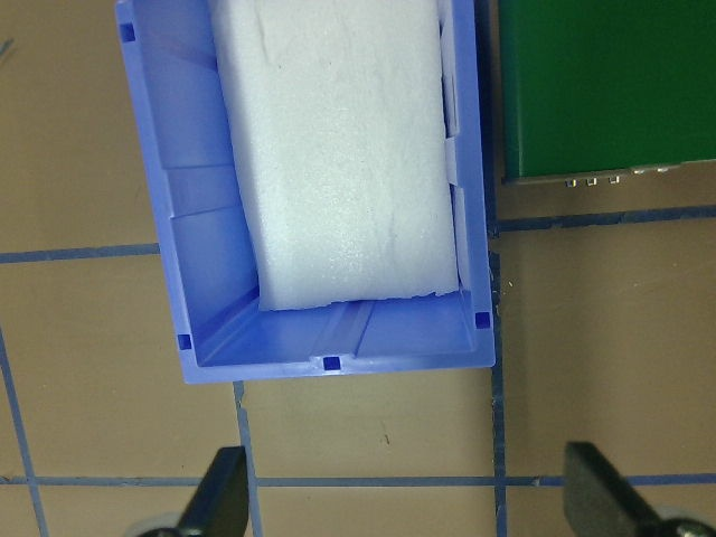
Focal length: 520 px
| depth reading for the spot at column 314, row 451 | 490 mm. |
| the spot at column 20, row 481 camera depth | 536 mm. |
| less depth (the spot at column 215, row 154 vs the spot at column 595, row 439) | The spot at column 215, row 154. |
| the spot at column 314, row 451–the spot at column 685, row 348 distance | 337 mm. |
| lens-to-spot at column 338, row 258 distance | 418 mm. |
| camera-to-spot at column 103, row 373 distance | 497 mm. |
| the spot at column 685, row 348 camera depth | 431 mm. |
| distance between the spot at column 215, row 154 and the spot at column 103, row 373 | 257 mm. |
